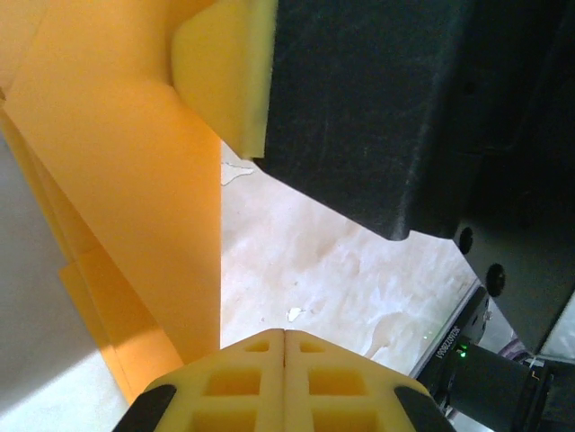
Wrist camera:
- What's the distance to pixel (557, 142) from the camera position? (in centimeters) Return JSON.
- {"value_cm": 5.6}
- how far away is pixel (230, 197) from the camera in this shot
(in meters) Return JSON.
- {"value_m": 0.115}
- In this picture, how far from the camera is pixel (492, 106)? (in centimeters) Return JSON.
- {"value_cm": 6.6}
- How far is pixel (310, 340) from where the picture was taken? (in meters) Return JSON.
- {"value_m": 0.084}
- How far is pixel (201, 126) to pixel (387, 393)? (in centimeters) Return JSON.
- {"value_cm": 8.0}
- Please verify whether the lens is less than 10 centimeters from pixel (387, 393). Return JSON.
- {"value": true}
